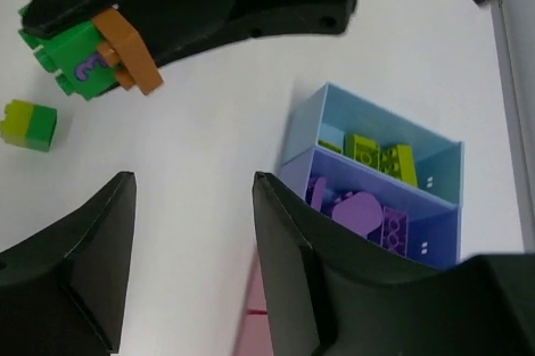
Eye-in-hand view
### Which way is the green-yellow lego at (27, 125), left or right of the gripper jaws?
From what I can see, left.

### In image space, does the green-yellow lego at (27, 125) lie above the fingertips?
Yes.

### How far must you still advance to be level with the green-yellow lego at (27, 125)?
Still 169 mm.

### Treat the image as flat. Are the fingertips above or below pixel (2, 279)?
In the image, the fingertips are above pixel (2, 279).

